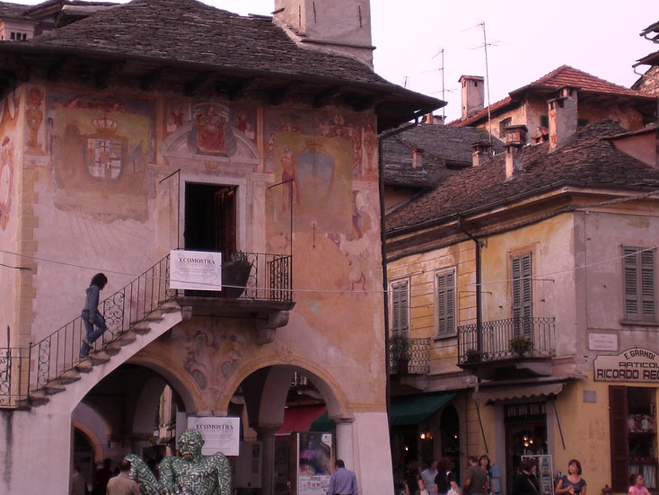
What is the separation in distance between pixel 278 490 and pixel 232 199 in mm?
8070

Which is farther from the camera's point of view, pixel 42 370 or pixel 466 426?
pixel 466 426

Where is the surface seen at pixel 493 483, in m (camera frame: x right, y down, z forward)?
(3.32, 4.78, 30.42)

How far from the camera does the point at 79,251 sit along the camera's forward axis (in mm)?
25380

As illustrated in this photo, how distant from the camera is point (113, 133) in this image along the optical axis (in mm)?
25910

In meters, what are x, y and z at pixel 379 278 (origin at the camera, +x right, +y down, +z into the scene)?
(0.92, 0.58, 27.67)

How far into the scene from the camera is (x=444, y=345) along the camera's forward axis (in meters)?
36.7

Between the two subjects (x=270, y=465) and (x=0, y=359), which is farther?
(x=270, y=465)

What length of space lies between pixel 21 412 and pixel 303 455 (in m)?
5.54

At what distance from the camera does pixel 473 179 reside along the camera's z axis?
1543 inches

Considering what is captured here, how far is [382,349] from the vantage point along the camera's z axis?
27624 mm

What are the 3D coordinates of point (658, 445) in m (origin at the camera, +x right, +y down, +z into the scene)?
(7.09, 4.25, 32.34)

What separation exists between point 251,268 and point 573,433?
9.16m

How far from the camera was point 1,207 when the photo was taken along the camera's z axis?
26.1 m

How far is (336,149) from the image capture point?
27.8 m

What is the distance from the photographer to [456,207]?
3684cm

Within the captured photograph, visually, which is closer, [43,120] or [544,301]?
[43,120]

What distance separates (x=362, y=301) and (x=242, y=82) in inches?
179

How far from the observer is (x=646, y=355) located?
107 ft

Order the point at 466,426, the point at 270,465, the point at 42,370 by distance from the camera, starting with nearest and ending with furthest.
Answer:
the point at 42,370 < the point at 270,465 < the point at 466,426

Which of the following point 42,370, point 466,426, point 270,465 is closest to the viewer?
point 42,370

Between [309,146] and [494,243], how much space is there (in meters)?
9.00

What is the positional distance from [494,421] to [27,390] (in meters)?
13.2
